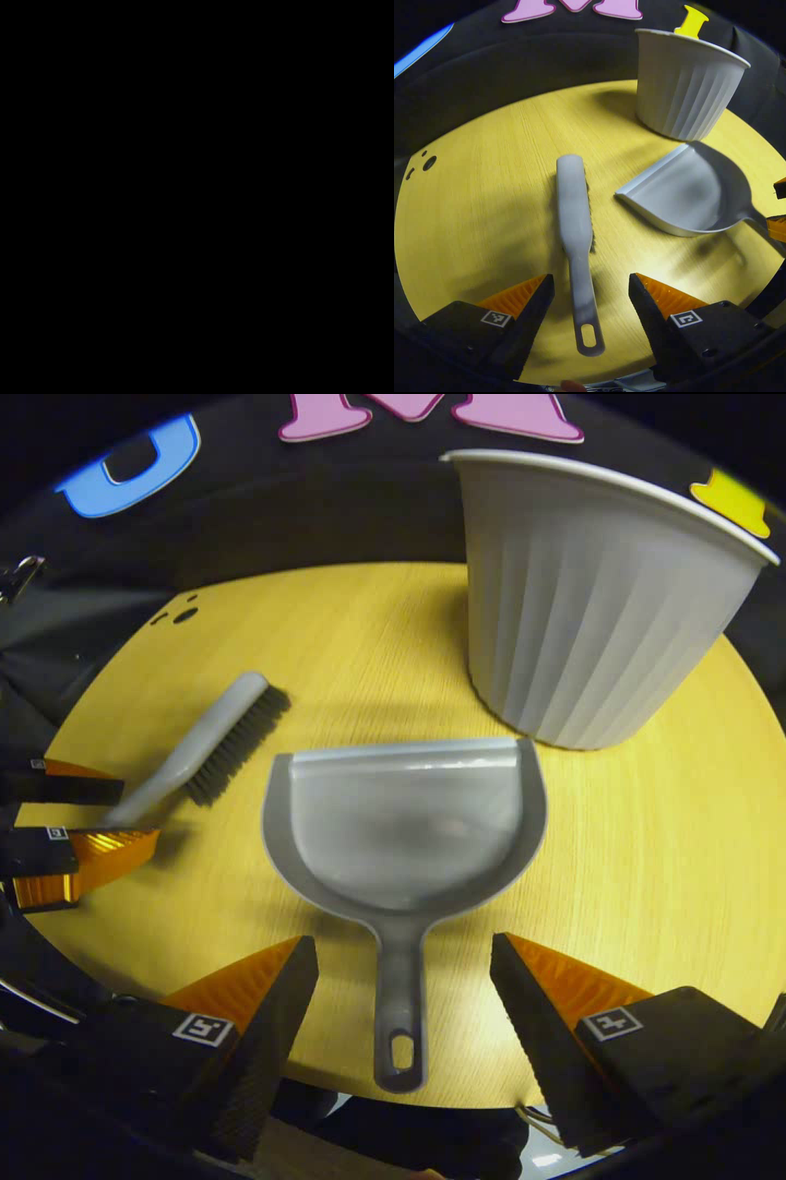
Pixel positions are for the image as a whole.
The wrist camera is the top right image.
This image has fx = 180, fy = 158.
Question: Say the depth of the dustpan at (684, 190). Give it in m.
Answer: 0.234 metres

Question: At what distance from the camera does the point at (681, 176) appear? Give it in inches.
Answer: 9.7 inches

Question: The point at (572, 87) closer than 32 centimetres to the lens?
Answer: No

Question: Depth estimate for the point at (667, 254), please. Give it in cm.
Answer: 18.8 centimetres

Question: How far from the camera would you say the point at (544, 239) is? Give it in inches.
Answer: 8.2 inches

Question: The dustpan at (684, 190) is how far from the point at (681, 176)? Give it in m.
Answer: 0.029 metres

